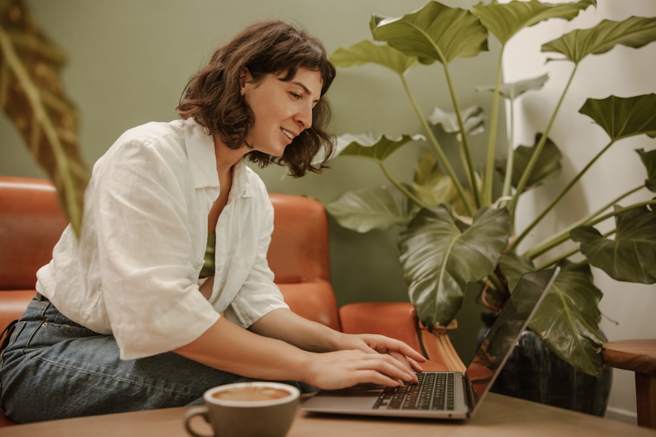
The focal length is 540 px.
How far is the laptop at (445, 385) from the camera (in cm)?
82.0
